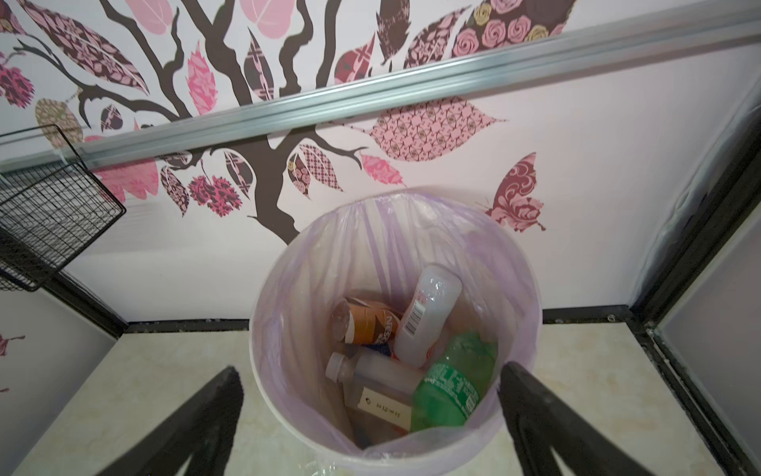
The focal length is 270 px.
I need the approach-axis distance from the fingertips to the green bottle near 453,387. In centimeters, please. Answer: About 11.1 centimeters.
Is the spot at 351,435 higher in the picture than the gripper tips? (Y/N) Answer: N.
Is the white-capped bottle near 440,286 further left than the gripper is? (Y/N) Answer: N
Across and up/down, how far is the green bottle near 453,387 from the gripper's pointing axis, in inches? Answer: The alignment correction needed for the green bottle near 453,387 in the gripper frame is 3.5 inches to the right and 6.8 inches down.
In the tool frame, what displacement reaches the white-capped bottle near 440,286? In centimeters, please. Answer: It's 9.5 centimeters to the right, 13.4 centimeters down and 21.3 centimeters forward.
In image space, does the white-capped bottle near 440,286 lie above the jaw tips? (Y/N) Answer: Y.
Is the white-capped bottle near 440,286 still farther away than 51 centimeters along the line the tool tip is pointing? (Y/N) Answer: N
